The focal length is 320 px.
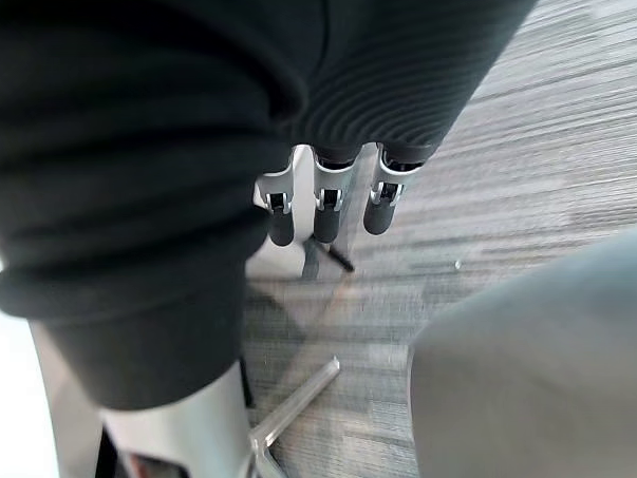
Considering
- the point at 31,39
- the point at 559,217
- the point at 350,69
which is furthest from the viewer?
the point at 559,217

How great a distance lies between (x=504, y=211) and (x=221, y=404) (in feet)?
1.984

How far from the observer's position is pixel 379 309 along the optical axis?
608 mm

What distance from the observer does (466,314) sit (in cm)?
11.9

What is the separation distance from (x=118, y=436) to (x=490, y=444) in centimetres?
10.5

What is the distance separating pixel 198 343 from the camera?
60 millimetres

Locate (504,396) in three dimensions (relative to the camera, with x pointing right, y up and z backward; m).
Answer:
(0.059, -0.050, -0.101)

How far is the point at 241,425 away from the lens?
0.074 m

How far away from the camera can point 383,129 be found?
77mm

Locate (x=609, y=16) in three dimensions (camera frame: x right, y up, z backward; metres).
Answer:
(0.506, 0.388, -0.576)

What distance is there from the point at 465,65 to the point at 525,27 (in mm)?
765

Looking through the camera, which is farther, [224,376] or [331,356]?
[331,356]

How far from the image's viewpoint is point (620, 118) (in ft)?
1.733

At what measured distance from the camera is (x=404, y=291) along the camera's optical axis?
59.7cm

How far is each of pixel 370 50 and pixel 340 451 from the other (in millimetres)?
669

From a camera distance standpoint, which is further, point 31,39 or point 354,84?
point 354,84

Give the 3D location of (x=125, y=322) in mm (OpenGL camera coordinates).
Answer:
(-33, -14, -52)

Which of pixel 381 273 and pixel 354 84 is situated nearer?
pixel 354 84

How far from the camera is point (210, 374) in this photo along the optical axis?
0.209 feet

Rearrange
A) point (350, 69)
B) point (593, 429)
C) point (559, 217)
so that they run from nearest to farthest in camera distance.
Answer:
point (350, 69), point (593, 429), point (559, 217)

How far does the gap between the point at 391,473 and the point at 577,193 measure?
0.552 meters

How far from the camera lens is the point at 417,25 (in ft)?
0.172

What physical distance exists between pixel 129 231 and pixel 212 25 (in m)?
0.031
